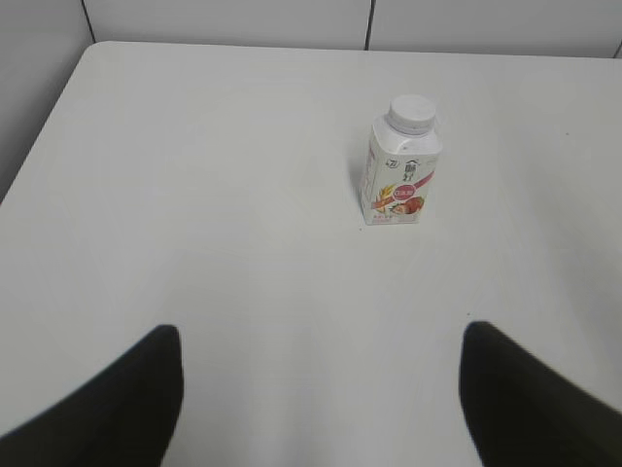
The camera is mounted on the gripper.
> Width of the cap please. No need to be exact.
about 3 cm
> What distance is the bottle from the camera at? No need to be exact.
about 36 cm
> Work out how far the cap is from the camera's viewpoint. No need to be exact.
about 35 cm
